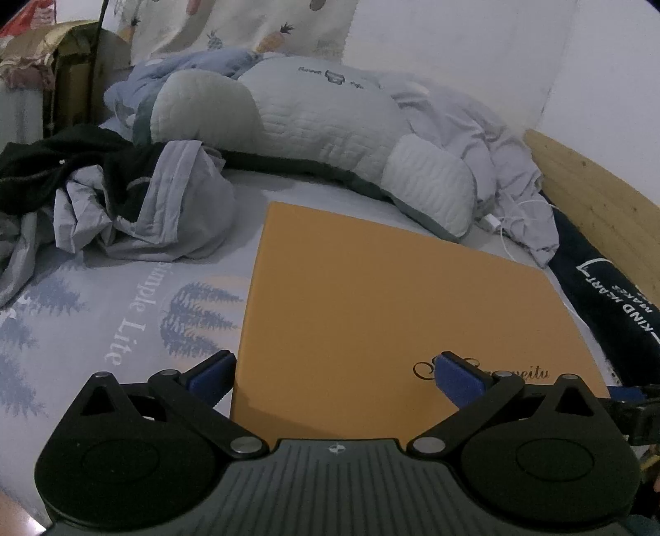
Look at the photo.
How far off is the bed seen at (123, 304) from whoever took this picture?
=> 0.295 meters
So how far away from us is pixel (255, 174) in this picture?
=> 0.654 meters
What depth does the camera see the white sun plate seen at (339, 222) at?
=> I don't see the white sun plate anywhere in the frame.
Between pixel (324, 191) and pixel (418, 414), what's closest to the camera?
=> Pixel (418, 414)
